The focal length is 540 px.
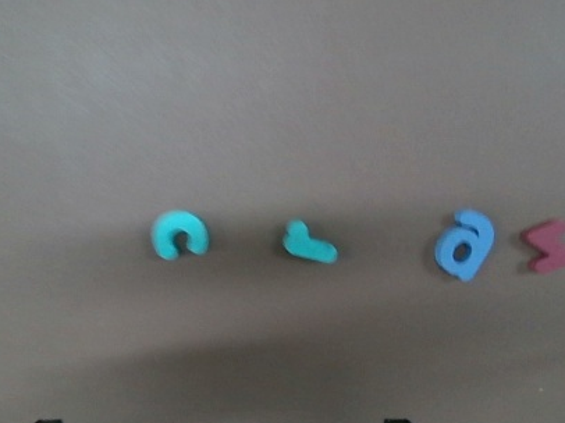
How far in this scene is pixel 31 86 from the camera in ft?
0.807

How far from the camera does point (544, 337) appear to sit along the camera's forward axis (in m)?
0.298

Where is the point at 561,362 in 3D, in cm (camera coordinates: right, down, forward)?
(15.5, 8.4, 30.2)

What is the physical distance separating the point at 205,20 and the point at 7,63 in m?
0.093

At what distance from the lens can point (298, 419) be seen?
0.925 ft

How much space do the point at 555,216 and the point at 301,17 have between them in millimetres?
169

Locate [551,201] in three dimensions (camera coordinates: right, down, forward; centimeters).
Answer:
(14.2, -0.5, 29.0)

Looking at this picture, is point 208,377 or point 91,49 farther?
point 208,377

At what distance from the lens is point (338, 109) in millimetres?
268

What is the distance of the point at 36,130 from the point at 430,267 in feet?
0.679

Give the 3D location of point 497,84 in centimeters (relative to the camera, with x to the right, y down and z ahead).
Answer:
(10.9, -6.4, 27.9)

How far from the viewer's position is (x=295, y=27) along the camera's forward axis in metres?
0.261

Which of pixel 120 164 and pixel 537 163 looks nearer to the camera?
pixel 120 164

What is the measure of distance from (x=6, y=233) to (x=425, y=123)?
0.212 m

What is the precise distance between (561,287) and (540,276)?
1.4cm

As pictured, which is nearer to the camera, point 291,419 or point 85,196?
point 85,196

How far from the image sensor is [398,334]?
28.6 centimetres

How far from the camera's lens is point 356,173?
273 mm

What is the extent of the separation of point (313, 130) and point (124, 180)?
0.095m

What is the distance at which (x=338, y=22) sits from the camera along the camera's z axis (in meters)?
0.264

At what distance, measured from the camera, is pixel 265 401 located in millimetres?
278
